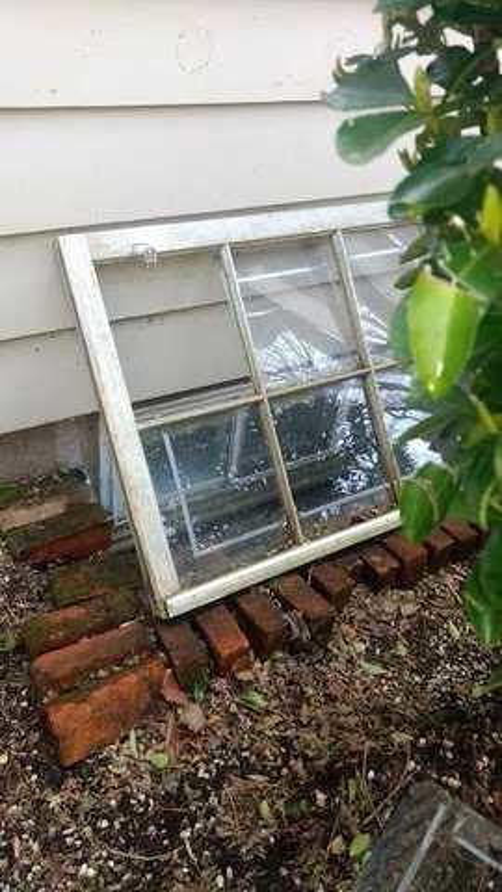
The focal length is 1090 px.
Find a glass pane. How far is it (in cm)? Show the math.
Pixel: (216, 493)
Edge pixels: (199, 419), (231, 569)
Size in pixels = √((231 − 199)² + (569 − 419)²) = 153 px
Actual size ≈ 26.1 cm
Depth = focal length × actual size / size in pixels = 1090 × 26.1 / 153 = 185.9 cm
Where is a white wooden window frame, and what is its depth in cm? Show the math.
Pixel: (132, 424)
Edge pixels: (218, 220), (218, 599)
Size in pixels = 599 − 220 = 379 px
Actual size ≈ 60.0 cm
Depth = focal length × actual size / size in pixels = 1090 × 60.0 / 379 = 172.6 cm
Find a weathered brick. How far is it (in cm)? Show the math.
Pixel: (88, 656)
Edge pixels: (32, 679), (149, 632)
Size in pixels = √((149 − 32)² + (679 − 632)²) = 126 px
Actual size ≈ 18.9 cm
Depth = focal length × actual size / size in pixels = 1090 × 18.9 / 126 = 163.5 cm
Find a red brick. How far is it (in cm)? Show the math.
Pixel: (105, 710)
Edge pixels: (56, 744), (164, 671)
Size in pixels = √((164 − 56)² + (744 − 671)²) = 130 px
Actual size ≈ 18.9 cm
Depth = focal length × actual size / size in pixels = 1090 × 18.9 / 130 = 158.5 cm
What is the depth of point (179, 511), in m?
1.817
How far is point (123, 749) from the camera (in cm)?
159.6
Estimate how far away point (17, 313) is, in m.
1.838
